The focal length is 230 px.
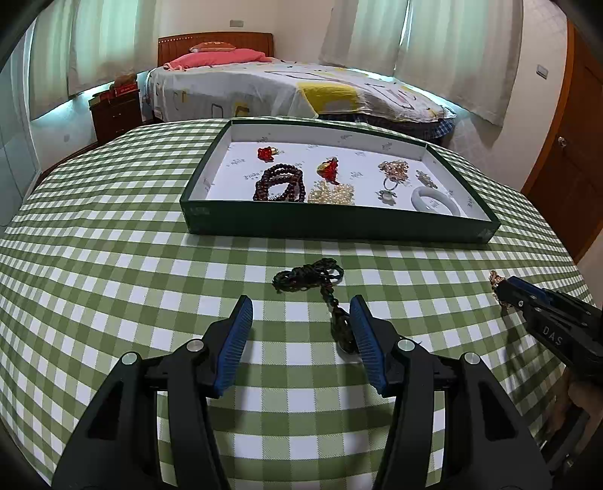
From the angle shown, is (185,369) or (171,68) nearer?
(185,369)

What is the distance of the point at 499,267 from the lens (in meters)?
0.196

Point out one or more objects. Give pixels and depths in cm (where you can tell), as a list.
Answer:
- white bangle (436, 201)
- dark green box tray (338, 225): 18.1 cm
- pendant (308, 279): 15.6 cm
- wooden nightstand (116, 109)
- bed (301, 90): 45.2 cm
- wooden door (577, 150)

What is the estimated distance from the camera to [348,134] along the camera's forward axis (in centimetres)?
32.4

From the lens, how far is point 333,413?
100 millimetres

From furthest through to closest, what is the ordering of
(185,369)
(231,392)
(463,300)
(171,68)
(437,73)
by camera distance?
(171,68), (437,73), (463,300), (231,392), (185,369)

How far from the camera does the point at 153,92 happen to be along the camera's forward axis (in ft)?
4.157

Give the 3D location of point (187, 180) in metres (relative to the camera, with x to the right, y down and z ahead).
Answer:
(-0.131, -0.072, 0.236)

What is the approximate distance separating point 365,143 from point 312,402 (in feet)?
1.141

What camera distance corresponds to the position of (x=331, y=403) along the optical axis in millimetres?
104

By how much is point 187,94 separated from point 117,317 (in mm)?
1129

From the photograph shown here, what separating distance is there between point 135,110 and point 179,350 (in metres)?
2.145

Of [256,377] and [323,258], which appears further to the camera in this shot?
[323,258]

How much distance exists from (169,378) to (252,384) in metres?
0.065

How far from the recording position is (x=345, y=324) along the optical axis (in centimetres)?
13.0

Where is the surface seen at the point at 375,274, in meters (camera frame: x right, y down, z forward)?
(0.056, 0.024, 0.172)

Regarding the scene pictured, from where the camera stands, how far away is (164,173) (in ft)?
0.799

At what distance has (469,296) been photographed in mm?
164
